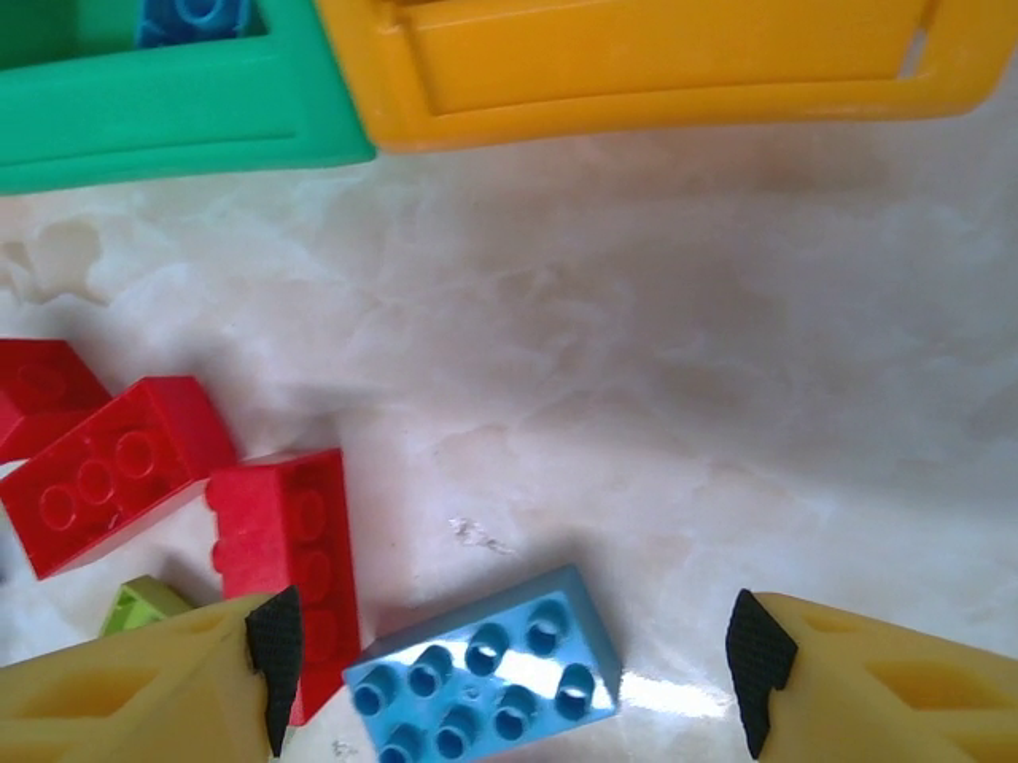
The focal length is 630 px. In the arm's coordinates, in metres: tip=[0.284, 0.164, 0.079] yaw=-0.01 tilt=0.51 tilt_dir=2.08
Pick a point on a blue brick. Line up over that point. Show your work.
Blue brick: at (506, 671)
Where the gripper would land: (584, 520)
Error right in the image ≈ -0.017 m
Error up in the image ≈ -0.033 m
Image right, in the arm's axes = (cos(yaw), sin(yaw)) = (cos(-0.01), sin(-0.01)) = (1.000, -0.010)
Image up, in the arm's axes = (-sin(yaw), cos(yaw)) = (0.010, 1.000)
Move = error right × image right + error up × image up = -0.017 × (1.000, -0.010) + (-0.033) × (0.010, 1.000) = (-0.017, -0.033) m
Target = tip + move = (0.284, 0.164) + (-0.017, -0.033) = (0.267, 0.131) m
Length of the move = √((-0.017)² + (-0.033)²) = 0.037 m
Lined up before the move (within 0.02 m)? 0.037 ≥ 0.02, so no
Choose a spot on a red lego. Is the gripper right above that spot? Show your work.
Red lego: at (86, 493)
Where the gripper would land: (584, 520)
Error right in the image ≈ -0.137 m
Error up in the image ≈ 0.005 m
Image right, in the arm's axes = (cos(yaw), sin(yaw)) = (cos(-0.01), sin(-0.01)) = (1.000, -0.010)
Image up, in the arm's axes = (-sin(yaw), cos(yaw)) = (0.010, 1.000)
Move = error right × image right + error up × image up = -0.137 × (1.000, -0.010) + 0.005 × (0.010, 1.000) = (-0.137, 0.006) m
Target = tip + move = (0.284, 0.164) + (-0.137, 0.006) = (0.147, 0.170) m
Length of the move = √((-0.137)² + 0.006²) = 0.137 m
Lined up (within 0.02 m)? 0.137 ≥ 0.02, so no
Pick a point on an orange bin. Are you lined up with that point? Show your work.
Orange bin: at (442, 72)
Where the gripper would land: (584, 520)
Error right in the image ≈ -0.021 m
Error up in the image ≈ 0.097 m
Image right, in the arm's axes = (cos(yaw), sin(yaw)) = (cos(-0.01), sin(-0.01)) = (1.000, -0.010)
Image up, in the arm's axes = (-sin(yaw), cos(yaw)) = (0.010, 1.000)
Move = error right × image right + error up × image up = -0.021 × (1.000, -0.010) + 0.097 × (0.010, 1.000) = (-0.020, 0.097) m
Target = tip + move = (0.284, 0.164) + (-0.020, 0.097) = (0.264, 0.261) m
Length of the move = √((-0.020)² + 0.097²) = 0.099 m
Lined up (within 0.02 m)? 0.099 ≥ 0.02, so no
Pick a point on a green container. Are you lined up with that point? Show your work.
Green container: at (97, 110)
Where the gripper would land: (584, 520)
Error right in the image ≈ -0.105 m
Error up in the image ≈ 0.099 m
Image right, in the arm's axes = (cos(yaw), sin(yaw)) = (cos(-0.01), sin(-0.01)) = (1.000, -0.010)
Image up, in the arm's axes = (-sin(yaw), cos(yaw)) = (0.010, 1.000)
Move = error right × image right + error up × image up = -0.105 × (1.000, -0.010) + 0.099 × (0.010, 1.000) = (-0.104, 0.100) m
Target = tip + move = (0.284, 0.164) + (-0.104, 0.100) = (0.180, 0.264) m
Length of the move = √((-0.104)² + 0.100²) = 0.144 m
Lined up (within 0.02 m)? 0.144 ≥ 0.02, so no
